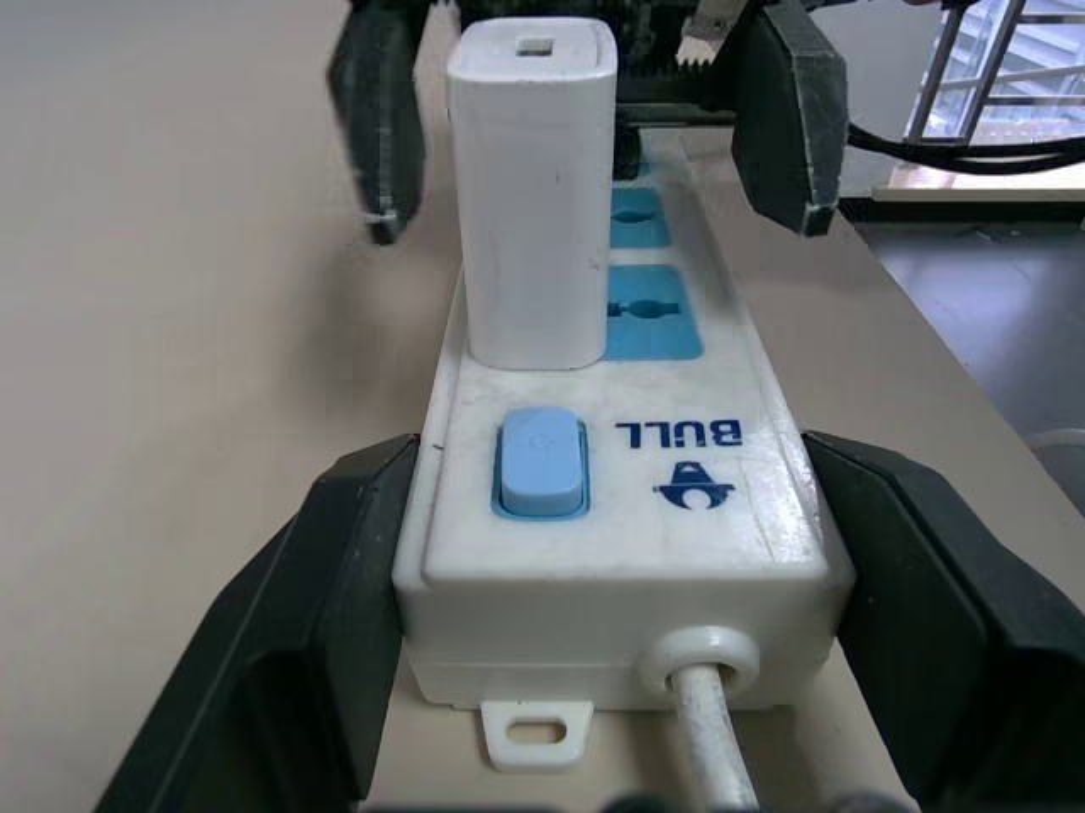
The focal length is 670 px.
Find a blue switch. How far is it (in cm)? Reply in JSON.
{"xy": [538, 461], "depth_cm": 8.9}
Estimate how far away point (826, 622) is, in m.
0.08
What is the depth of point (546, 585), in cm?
8.0
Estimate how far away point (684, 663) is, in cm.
8.5
